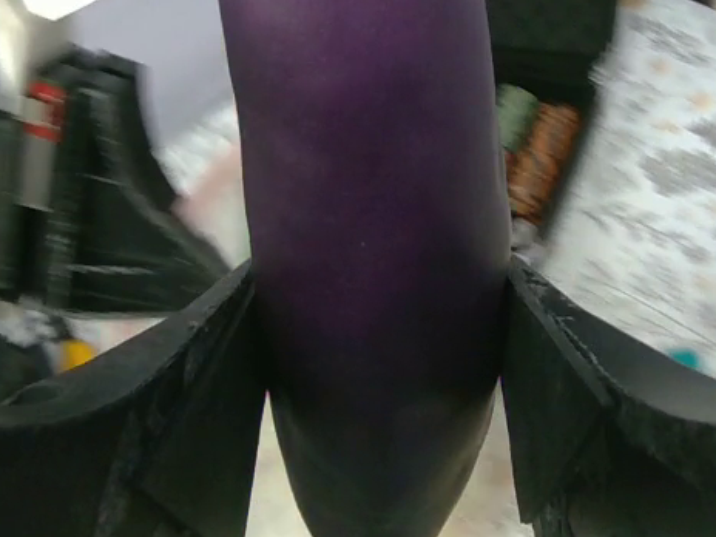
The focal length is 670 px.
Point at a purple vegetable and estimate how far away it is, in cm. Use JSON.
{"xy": [351, 0], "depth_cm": 9.3}
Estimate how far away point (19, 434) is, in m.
0.048
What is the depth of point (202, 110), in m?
0.906
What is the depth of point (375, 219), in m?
0.105
